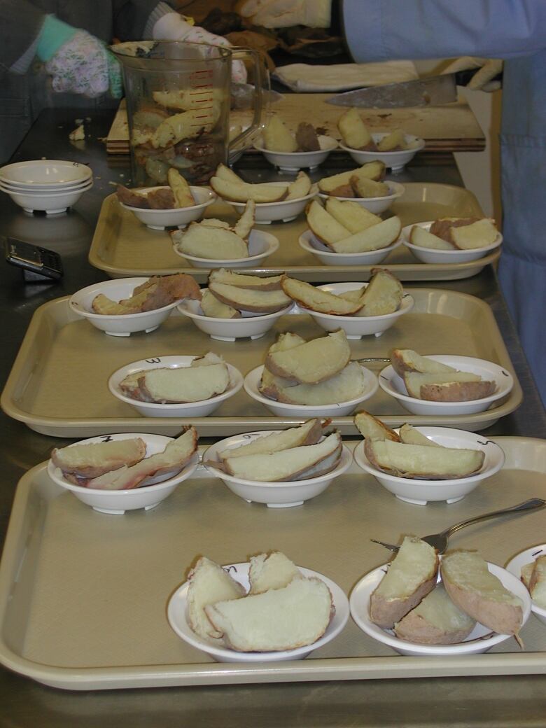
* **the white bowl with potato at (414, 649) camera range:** 92.4 cm
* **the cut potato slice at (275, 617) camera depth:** 92.6 cm
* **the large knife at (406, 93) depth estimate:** 220.3 cm
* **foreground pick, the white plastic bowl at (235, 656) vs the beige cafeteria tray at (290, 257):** the white plastic bowl
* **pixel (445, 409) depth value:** 118.4 cm
